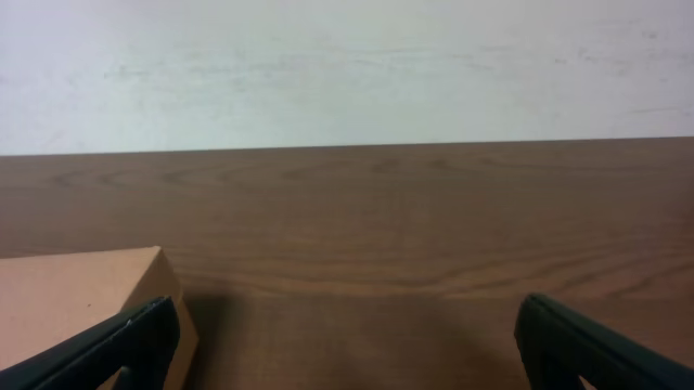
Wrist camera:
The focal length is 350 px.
The gap between the jaw tips and the box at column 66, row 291 is about 7.6 in.
